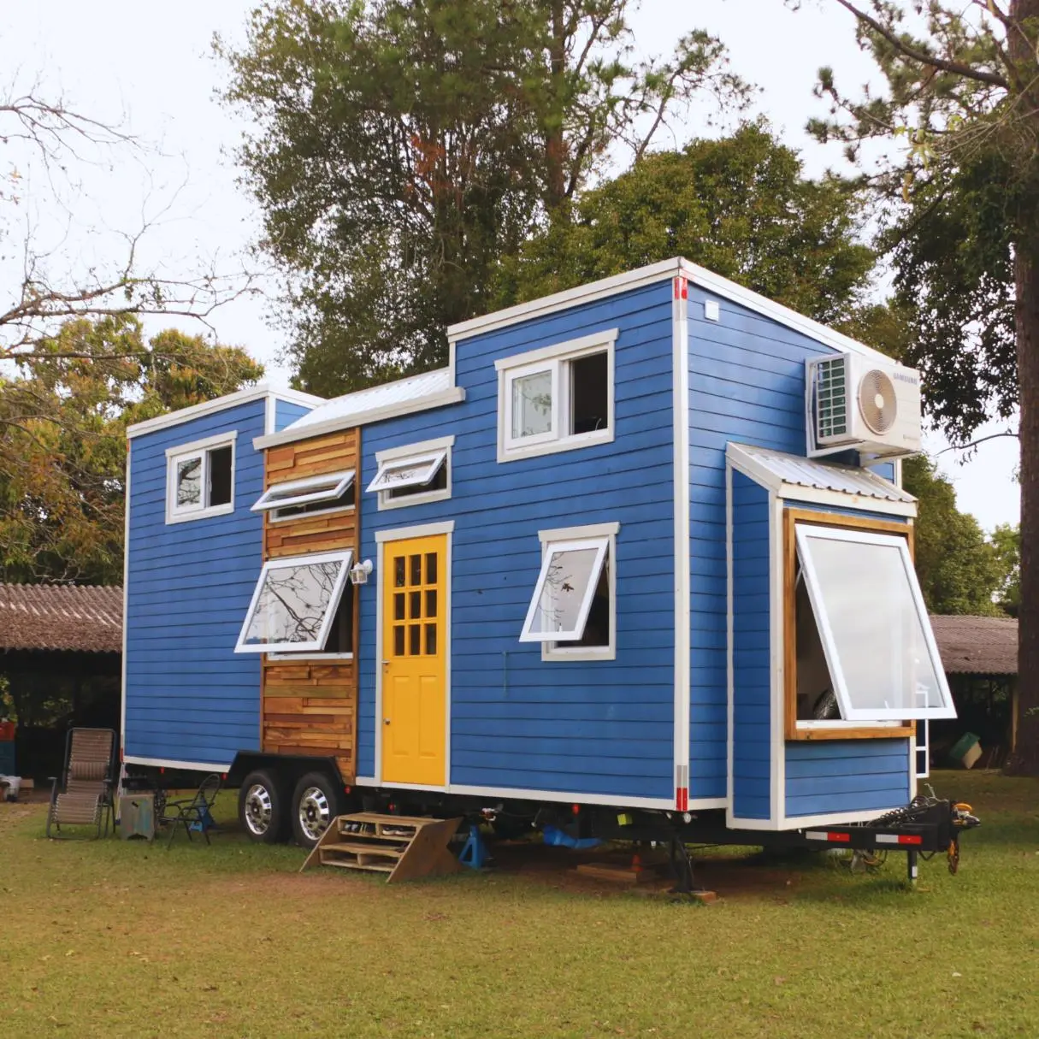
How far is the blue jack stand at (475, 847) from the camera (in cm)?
1035.2
